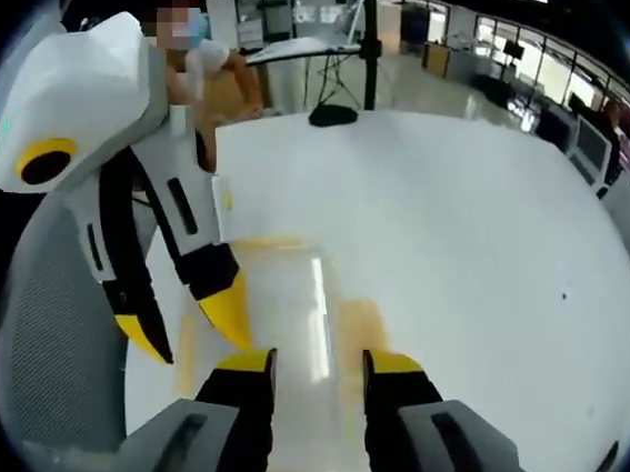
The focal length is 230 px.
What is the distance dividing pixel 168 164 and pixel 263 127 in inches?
16.64

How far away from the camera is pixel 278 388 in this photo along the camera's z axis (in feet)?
0.565

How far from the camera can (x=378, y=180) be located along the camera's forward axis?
12.74 inches

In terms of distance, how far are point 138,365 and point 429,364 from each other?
305 mm

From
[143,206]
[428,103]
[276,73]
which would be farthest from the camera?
[428,103]

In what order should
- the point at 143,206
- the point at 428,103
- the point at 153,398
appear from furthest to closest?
the point at 428,103 > the point at 143,206 > the point at 153,398

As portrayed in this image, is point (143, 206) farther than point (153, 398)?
Yes

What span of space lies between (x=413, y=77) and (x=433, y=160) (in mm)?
4280

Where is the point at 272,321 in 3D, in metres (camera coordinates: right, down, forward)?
(-0.040, 0.081, 0.211)

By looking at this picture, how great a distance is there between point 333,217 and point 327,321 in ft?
0.420

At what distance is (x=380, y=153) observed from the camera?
0.366 meters

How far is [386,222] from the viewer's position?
0.275m

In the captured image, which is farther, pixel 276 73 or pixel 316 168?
pixel 276 73

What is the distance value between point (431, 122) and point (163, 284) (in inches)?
23.49

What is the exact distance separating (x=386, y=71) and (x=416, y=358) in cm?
454.6

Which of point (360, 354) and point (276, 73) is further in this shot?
point (276, 73)

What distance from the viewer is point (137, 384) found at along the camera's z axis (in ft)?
0.536

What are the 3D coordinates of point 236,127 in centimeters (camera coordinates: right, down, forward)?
(-17.6, -24.6, 46.9)

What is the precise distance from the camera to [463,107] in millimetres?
2532

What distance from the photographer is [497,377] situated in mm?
151

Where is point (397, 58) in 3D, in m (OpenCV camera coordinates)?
(1.934, -4.254, 4.167)

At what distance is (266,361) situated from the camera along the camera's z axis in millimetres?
91

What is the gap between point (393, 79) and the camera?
10.058 ft
